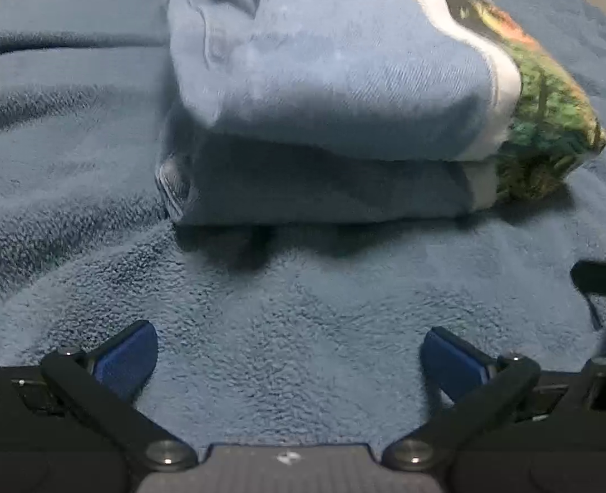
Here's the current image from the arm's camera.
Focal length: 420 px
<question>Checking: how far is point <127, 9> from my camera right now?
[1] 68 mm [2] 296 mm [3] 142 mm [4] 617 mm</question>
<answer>2</answer>
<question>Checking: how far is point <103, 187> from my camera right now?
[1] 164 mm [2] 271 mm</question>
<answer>1</answer>
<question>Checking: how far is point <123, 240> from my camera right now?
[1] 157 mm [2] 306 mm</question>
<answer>1</answer>
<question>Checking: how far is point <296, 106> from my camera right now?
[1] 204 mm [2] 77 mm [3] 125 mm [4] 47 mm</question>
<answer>3</answer>
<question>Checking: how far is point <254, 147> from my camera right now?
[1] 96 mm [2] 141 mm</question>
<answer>2</answer>
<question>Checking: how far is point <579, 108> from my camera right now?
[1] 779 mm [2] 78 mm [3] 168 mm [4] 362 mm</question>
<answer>3</answer>
